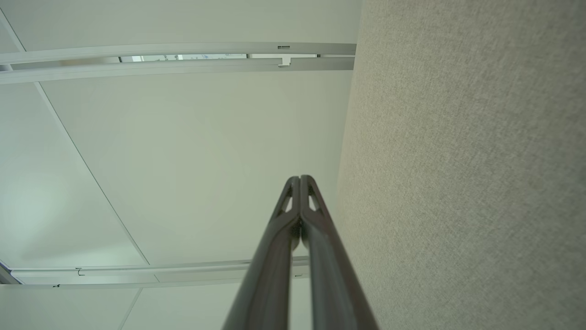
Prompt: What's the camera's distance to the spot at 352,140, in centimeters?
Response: 39.9 cm.

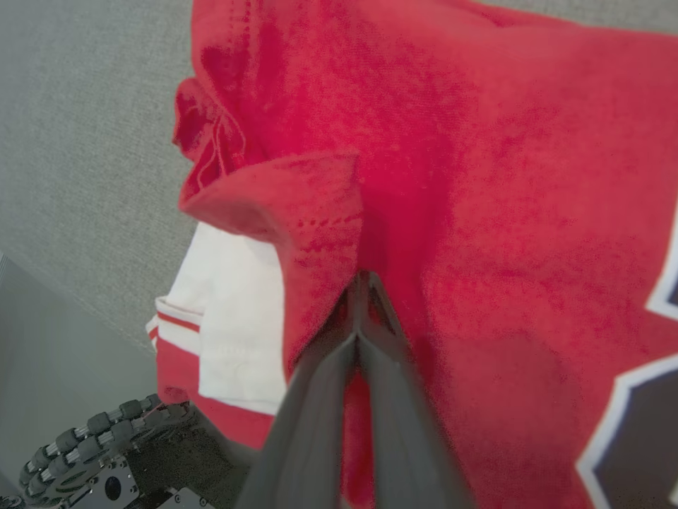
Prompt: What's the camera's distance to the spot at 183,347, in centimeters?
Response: 14.6 cm.

